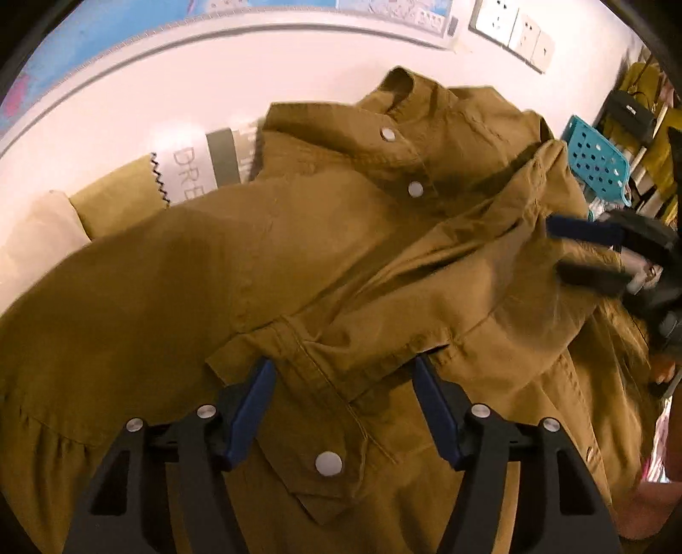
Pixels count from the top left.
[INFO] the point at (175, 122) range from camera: 159 mm.
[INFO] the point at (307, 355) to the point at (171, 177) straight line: 200 mm.
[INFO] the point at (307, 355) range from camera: 145 mm.
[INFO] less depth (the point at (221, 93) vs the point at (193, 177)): The point at (221, 93).
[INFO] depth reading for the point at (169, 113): 149 mm.
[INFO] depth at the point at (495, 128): 183 mm.
